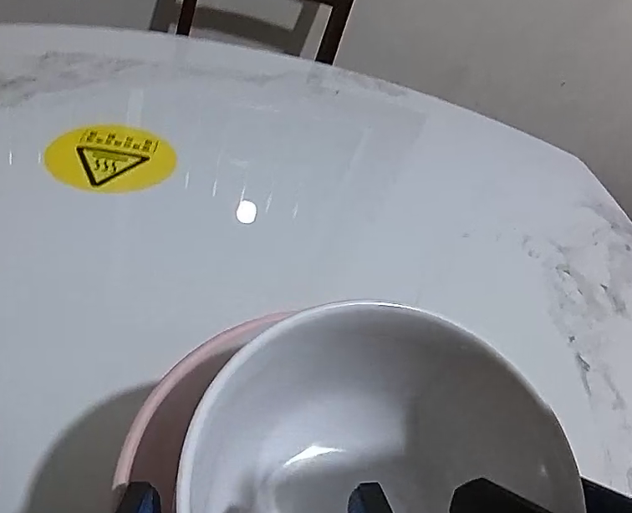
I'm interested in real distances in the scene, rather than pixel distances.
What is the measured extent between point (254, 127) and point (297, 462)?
0.349m

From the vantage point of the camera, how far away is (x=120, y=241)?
0.946ft

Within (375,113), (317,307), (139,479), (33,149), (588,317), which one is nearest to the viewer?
(139,479)

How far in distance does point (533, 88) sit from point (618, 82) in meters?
0.341

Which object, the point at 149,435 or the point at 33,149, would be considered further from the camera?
the point at 33,149

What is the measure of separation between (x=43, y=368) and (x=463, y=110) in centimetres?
67.5

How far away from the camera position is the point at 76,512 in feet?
0.544

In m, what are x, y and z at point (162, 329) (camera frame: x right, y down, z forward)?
(-0.077, 0.036, 0.249)

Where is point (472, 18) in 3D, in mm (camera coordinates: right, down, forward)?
(418, -640, 1216)

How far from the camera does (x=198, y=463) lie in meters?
0.107

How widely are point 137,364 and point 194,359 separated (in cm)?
10.2

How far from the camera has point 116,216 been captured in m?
0.304

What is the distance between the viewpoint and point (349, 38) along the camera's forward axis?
47.42 inches

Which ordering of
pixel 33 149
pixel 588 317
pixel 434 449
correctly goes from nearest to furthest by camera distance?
pixel 434 449
pixel 33 149
pixel 588 317

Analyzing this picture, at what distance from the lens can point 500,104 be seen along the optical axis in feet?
4.600

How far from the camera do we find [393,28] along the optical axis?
3.952 feet

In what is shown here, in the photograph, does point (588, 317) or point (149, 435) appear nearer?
point (149, 435)

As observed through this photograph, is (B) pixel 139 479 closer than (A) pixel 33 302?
Yes

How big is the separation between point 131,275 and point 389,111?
1.382ft

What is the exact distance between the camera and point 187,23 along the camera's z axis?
0.988 meters

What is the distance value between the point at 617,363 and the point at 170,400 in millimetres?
390

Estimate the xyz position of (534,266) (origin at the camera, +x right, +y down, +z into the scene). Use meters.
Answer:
(0.198, 0.001, 0.438)

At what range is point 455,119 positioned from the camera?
0.669 m
